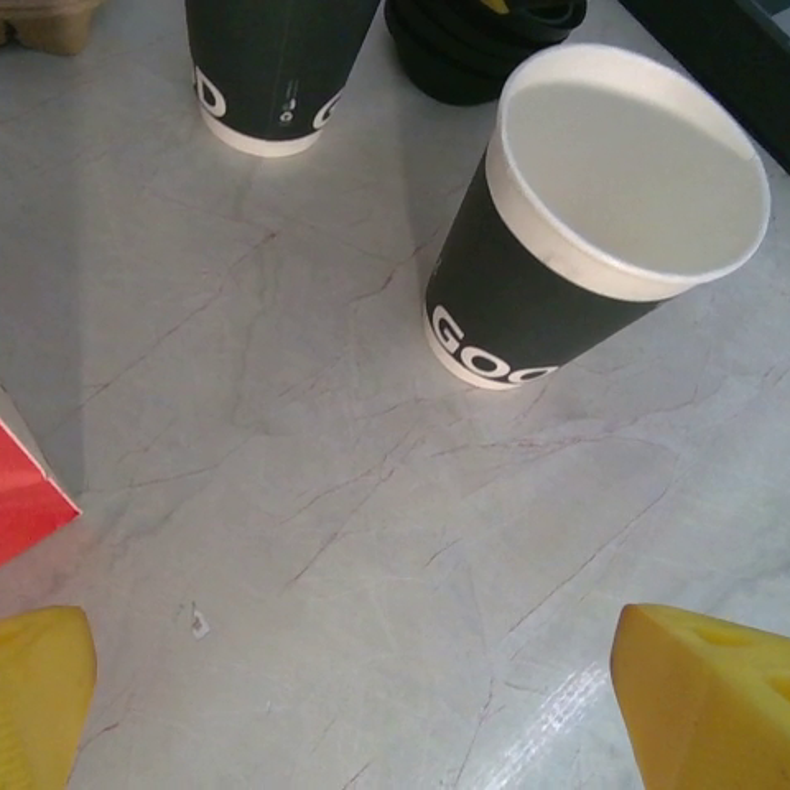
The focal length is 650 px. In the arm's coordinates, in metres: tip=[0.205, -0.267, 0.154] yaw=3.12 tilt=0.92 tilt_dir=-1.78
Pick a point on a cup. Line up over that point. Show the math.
Cup: pixel (618, 196)
Spot straight below the gripper: (251, 677)
Gap right in the image ≈ 0.104 m
Gap up in the image ≈ 0.144 m
Image right, in the arm's axes = (cos(yaw), sin(yaw)) = (cos(3.12), sin(3.12)) = (-1.000, 0.022)
Image up, in the arm's axes = (-sin(yaw), cos(yaw)) = (-0.022, -1.000)
Move = gap right * image right + gap up * image up = 0.104 * (-1.000, 0.022) + 0.144 * (-0.022, -1.000) = (-0.107, -0.142) m
Goal = tip + move = (0.205, -0.267) + (-0.107, -0.142) = (0.098, -0.409) m
Length of the move = sqrt((-0.107)^2 + (-0.142)^2) = 0.178 m
Lined up before moving (within 0.02 m)? 0.178 >= 0.02, so no
